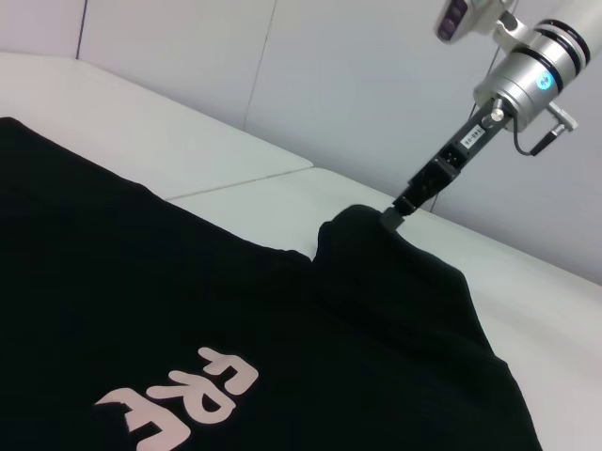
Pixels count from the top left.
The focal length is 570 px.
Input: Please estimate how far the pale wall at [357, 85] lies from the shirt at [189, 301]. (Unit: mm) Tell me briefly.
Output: Approximately 547 millimeters.
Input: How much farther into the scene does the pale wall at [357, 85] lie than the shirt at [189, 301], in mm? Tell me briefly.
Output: Just about 442 millimeters.
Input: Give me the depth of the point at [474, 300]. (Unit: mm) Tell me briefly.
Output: Roughly 596 millimeters.
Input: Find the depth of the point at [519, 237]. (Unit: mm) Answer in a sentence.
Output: The camera is 829 millimeters from the point at [519, 237].
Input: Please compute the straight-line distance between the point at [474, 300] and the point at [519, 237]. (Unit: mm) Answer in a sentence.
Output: It comes to 277 millimeters.
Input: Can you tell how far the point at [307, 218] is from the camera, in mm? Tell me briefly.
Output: Maybe 678 millimeters.
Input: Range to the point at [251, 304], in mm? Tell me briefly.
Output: 446 millimeters.
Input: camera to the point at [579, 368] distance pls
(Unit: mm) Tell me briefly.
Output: Maybe 525 millimeters.
